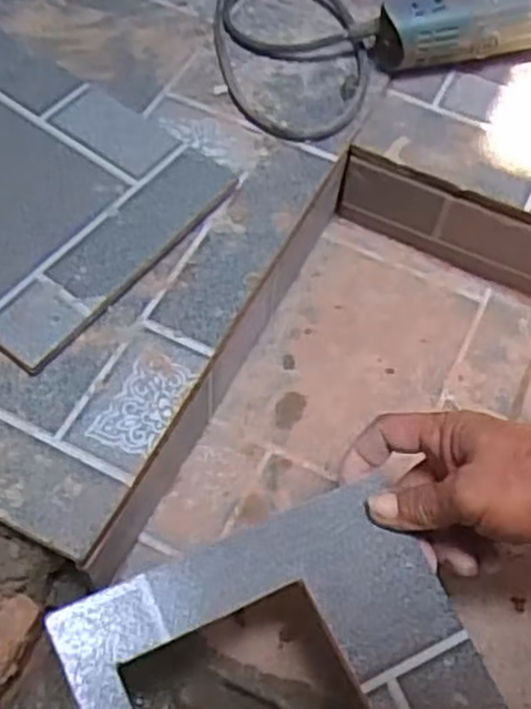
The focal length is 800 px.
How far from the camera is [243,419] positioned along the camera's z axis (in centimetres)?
58.7

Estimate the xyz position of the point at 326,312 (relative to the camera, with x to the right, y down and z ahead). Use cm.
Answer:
(4.8, -3.3, 63.4)

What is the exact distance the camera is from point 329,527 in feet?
1.490

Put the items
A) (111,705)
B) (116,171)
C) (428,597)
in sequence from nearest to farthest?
(111,705), (428,597), (116,171)

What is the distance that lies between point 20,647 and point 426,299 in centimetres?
39.9

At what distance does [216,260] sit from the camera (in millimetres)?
558

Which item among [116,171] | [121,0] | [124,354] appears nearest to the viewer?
[124,354]

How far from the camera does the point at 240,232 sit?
1.879ft

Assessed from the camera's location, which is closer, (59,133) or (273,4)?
(59,133)

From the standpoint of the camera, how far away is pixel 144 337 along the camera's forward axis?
0.523 metres

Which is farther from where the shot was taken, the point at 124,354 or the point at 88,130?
the point at 88,130

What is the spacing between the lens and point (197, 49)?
678 mm

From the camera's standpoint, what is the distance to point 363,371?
2.009ft

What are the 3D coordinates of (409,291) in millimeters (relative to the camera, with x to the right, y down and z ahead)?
(118, -52, 655)

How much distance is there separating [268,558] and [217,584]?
1.28 inches

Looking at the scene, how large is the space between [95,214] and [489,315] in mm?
319

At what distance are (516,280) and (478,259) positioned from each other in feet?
0.111

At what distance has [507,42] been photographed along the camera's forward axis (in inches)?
25.71

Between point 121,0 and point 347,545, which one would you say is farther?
point 121,0

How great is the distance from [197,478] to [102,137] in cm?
26.3

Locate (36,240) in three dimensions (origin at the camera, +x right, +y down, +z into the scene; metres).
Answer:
(-0.160, -0.080, 0.554)

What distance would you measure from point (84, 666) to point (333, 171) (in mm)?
386

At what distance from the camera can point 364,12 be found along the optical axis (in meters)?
0.709
